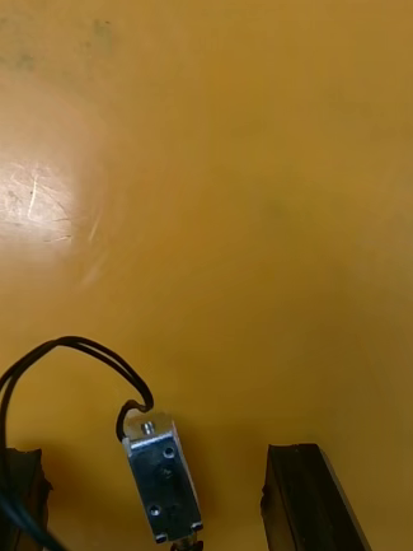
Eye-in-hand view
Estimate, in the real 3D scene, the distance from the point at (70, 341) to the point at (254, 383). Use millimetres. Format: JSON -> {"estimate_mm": 41}
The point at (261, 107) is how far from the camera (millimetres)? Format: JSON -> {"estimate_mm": 109}
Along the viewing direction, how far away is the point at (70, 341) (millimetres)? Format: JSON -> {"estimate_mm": 107}
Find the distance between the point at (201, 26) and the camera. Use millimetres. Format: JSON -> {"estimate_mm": 106}
